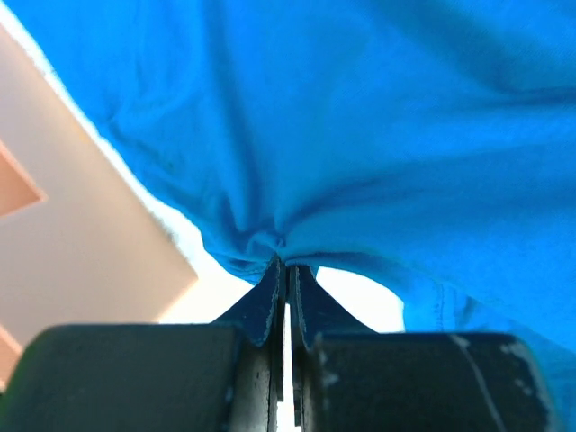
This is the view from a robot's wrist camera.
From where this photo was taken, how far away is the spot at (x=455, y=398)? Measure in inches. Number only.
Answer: 1.2
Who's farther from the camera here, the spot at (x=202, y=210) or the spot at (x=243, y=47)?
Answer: spot at (x=202, y=210)
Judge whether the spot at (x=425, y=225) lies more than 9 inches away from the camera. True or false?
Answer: false
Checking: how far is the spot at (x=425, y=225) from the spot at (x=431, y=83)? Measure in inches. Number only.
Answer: 2.1
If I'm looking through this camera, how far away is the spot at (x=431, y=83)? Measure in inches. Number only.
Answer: 4.9
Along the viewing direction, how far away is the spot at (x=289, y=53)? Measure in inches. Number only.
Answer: 5.4
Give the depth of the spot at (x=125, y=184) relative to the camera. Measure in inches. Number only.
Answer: 8.2
